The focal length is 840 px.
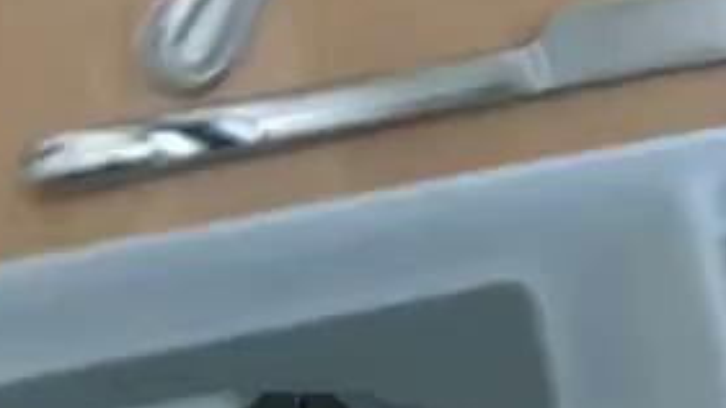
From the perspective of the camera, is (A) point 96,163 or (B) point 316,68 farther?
(B) point 316,68

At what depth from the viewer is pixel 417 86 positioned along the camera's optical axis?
193mm

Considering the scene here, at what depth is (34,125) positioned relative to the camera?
167 mm

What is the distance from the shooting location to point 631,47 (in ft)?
0.69

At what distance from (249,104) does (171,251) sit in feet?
0.17

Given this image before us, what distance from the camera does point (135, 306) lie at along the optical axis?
0.503 ft

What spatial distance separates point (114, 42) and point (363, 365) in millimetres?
86

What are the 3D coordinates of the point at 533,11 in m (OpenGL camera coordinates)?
(0.037, 0.043, -0.206)

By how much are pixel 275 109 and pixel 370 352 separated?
5.5 cm

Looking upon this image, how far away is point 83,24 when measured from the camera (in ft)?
0.57

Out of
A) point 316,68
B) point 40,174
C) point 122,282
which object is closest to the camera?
point 122,282

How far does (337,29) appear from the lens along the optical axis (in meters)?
0.19

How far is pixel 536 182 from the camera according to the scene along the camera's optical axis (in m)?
0.16

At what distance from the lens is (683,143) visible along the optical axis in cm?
15.9

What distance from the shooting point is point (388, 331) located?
17.4cm

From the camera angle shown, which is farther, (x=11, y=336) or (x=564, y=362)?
(x=564, y=362)

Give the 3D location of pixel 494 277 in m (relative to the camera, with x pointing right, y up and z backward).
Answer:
(0.026, -0.015, -0.178)

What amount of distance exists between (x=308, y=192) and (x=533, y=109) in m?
0.06

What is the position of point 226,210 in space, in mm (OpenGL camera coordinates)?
(-29, -1, -175)

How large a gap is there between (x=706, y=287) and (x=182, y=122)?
10.3 cm

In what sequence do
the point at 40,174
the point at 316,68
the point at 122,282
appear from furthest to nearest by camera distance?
1. the point at 316,68
2. the point at 40,174
3. the point at 122,282

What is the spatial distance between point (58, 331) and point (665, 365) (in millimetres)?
112

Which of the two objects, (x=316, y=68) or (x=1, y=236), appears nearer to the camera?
(x=1, y=236)
